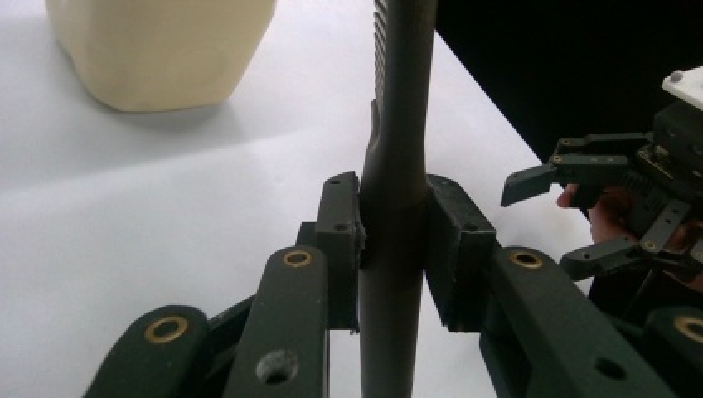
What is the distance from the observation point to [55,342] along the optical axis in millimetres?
135

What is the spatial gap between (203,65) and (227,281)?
0.112 m

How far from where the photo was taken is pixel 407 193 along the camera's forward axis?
8.9cm

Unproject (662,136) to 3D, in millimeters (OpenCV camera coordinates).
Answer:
(193, -39, 222)

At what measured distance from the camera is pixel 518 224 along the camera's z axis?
37.6 cm

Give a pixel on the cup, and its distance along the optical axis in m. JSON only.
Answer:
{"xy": [158, 48], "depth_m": 0.161}

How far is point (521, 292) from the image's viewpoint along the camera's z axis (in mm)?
63

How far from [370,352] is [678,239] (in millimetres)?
228

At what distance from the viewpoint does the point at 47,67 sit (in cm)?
18.5

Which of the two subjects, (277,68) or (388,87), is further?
(277,68)

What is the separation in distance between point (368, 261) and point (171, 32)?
0.447 feet

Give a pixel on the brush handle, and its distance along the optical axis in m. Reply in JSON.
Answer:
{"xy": [397, 216], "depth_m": 0.091}

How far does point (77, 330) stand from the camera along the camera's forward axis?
0.140m

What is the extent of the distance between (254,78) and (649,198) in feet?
0.931

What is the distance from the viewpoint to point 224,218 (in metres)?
0.199

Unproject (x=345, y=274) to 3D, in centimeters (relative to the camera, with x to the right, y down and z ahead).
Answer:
(-0.1, 1.7, 7.9)

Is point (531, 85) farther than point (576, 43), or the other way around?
point (531, 85)

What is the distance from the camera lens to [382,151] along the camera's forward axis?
8.7 cm

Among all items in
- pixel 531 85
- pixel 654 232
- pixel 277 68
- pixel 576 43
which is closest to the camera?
pixel 654 232
